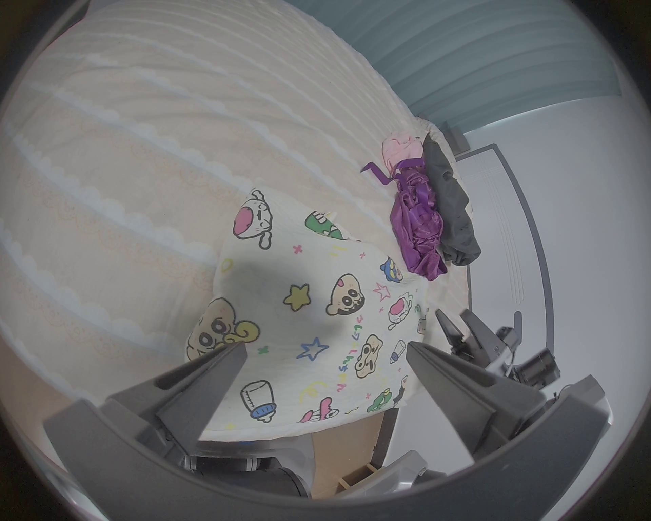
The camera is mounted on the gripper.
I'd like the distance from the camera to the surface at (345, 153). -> 26.8 cm.
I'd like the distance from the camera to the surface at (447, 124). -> 110.6 cm.
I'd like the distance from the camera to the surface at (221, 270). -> 10.5 cm.
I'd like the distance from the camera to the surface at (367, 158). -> 31.2 cm.
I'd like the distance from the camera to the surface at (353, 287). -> 17.8 cm.
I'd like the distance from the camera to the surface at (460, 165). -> 103.0 cm.
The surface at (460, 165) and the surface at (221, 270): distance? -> 161.0 cm.
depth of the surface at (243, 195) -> 15.4 cm.
